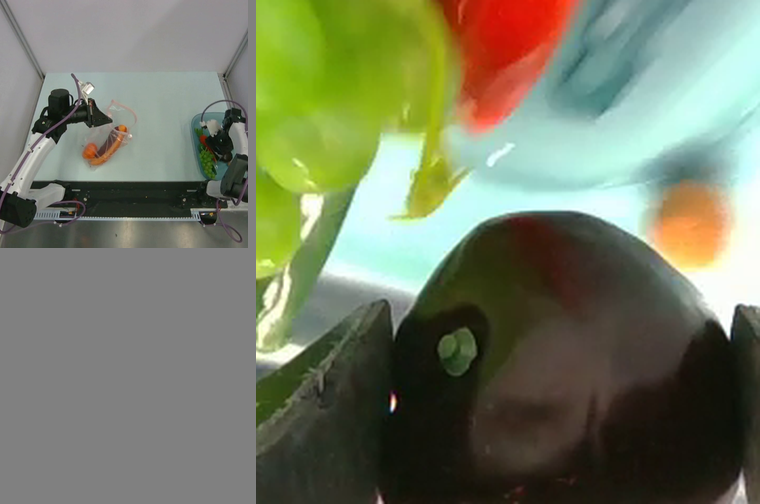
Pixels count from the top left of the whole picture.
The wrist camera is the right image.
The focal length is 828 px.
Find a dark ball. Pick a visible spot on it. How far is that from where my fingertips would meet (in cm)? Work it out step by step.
Where the fingertips would meet: pixel (564, 316), depth ≈ 14.9 cm
Dark ball: pixel (562, 439), depth ≈ 12.4 cm
Forward = object depth − fingertip depth = 12.4 − 14.9 = -2.5 cm
Right of the fingertips ≈ 0.0 cm
Down from the fingertips ≈ 1.6 cm
Distance = √(forward² + right² + down²) = √((-2.5)² + 0.0² + 1.6²) = 3.0 cm
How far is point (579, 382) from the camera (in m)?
0.126
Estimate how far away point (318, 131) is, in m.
0.117
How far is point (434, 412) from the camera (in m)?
0.131
